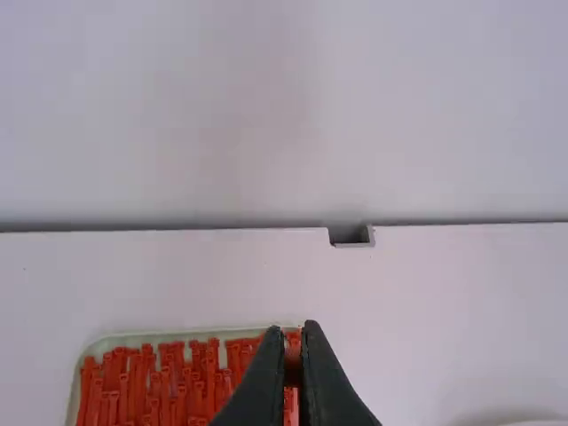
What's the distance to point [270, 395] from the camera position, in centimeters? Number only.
5.9

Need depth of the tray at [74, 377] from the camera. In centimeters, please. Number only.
35.6

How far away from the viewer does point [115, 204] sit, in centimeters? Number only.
42.9

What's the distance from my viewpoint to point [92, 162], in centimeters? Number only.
35.9

